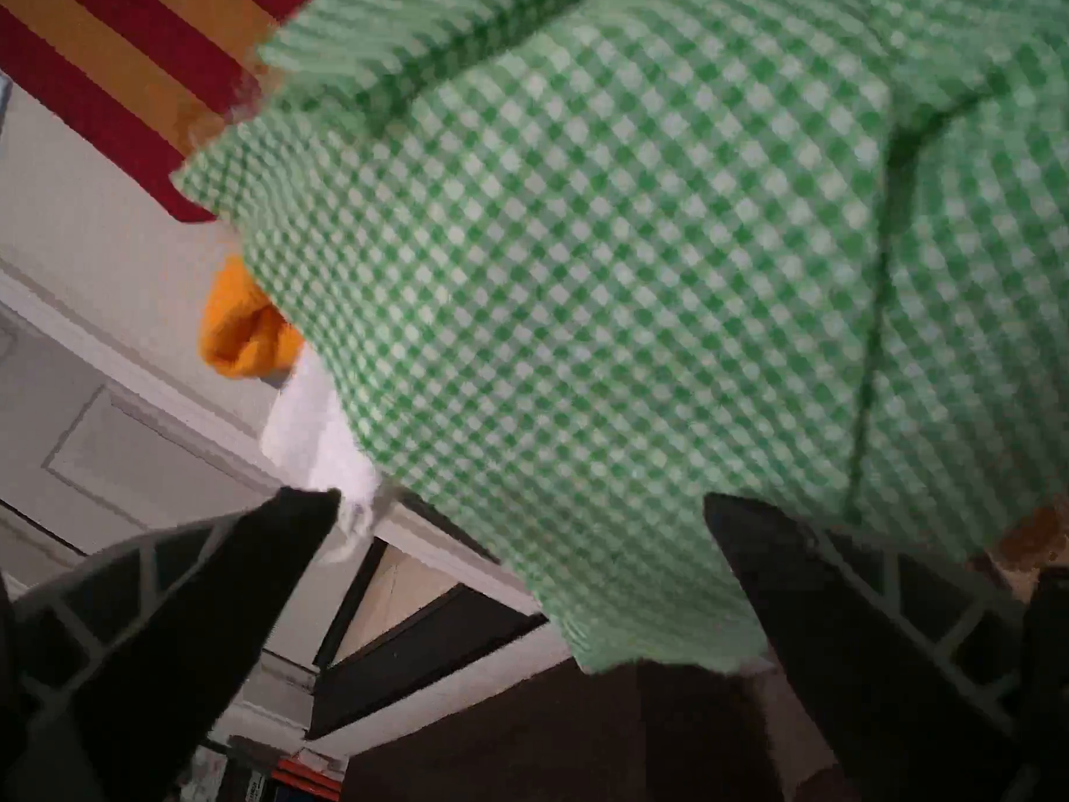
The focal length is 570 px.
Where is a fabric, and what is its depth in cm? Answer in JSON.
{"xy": [245, 337], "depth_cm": 20.5}
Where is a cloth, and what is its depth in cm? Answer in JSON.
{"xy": [823, 176], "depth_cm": 8.8}
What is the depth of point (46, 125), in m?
0.485
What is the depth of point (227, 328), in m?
0.198
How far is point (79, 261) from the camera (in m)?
0.569
